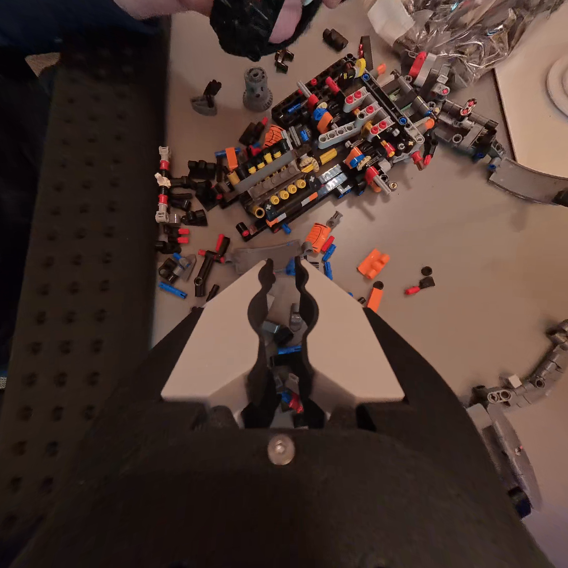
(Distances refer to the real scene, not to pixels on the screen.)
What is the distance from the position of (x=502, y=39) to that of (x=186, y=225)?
13.08 inches

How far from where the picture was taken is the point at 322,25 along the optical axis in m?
0.253

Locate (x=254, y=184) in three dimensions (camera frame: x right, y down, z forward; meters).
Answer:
(-0.024, -0.079, 0.191)

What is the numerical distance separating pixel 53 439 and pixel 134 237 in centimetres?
14.8

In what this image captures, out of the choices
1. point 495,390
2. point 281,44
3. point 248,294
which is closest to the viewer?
point 248,294

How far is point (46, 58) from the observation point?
29.6 centimetres

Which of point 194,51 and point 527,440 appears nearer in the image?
point 527,440

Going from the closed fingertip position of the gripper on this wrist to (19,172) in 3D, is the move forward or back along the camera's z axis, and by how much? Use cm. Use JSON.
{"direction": "forward", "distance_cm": 11.7}

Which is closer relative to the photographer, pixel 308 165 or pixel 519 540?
pixel 519 540

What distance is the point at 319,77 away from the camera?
0.760 feet

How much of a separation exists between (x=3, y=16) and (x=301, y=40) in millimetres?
255

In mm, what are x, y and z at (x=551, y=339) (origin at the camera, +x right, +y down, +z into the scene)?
(211, 43, 187)

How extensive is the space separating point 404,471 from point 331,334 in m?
0.041

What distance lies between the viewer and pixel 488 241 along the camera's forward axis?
207 millimetres

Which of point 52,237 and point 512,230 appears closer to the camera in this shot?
point 52,237

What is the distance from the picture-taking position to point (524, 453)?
16.5cm

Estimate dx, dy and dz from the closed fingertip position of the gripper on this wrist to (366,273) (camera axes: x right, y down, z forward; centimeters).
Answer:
(6.8, 0.6, 4.6)

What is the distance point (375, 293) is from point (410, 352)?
0.121 metres

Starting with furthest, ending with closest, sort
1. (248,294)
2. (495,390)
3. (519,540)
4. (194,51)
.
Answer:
(194,51)
(495,390)
(248,294)
(519,540)

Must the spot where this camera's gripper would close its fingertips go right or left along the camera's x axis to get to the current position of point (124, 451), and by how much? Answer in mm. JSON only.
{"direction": "left", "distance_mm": 35}

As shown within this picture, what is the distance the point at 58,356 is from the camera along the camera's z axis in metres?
0.170

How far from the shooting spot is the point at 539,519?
0.167 meters

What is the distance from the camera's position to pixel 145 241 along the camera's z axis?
19.2 cm

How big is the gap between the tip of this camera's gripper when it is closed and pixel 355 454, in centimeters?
11.6

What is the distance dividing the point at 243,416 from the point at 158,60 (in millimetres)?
326

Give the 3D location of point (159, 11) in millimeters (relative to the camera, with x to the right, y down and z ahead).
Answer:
(-92, -203, 177)

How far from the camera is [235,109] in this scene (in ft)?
0.767
